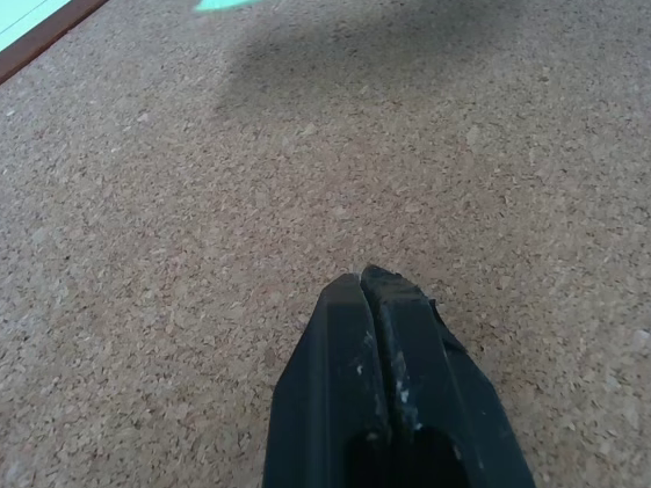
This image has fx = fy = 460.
Between the spot at (x=513, y=170) and the spot at (x=404, y=33), the one more in the foreground is the spot at (x=513, y=170).
A straight line from the spot at (x=70, y=154) to the spot at (x=404, y=33) would be 0.13 metres long.
Between the spot at (x=70, y=154) and the spot at (x=194, y=203), the greater distance from the camera belongs to the spot at (x=70, y=154).
The distance from the camera to the spot at (x=72, y=188) is 0.14 metres.
The Euclidean distance from the spot at (x=513, y=170) to the spot at (x=72, y=188) measures 0.13 metres.
The distance between the lens and the spot at (x=277, y=268) is 0.11 metres.
Going straight from the spot at (x=277, y=268) to the spot at (x=194, y=203) covers 0.04 metres.
